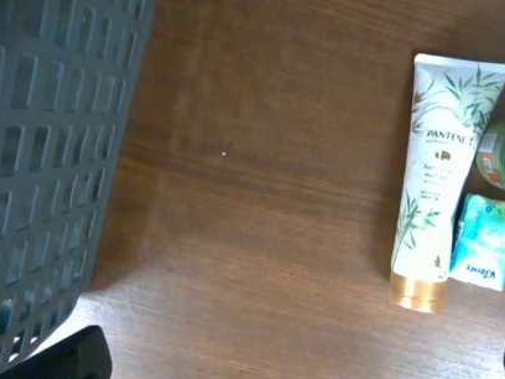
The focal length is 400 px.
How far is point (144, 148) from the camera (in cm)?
37.0
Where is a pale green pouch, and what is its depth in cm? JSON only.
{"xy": [495, 222], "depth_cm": 33.5}
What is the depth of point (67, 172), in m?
0.28
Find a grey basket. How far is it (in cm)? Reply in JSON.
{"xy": [30, 43], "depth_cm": 19.6}
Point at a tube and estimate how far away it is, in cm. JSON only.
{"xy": [459, 84], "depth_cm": 32.6}
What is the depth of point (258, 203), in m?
0.37
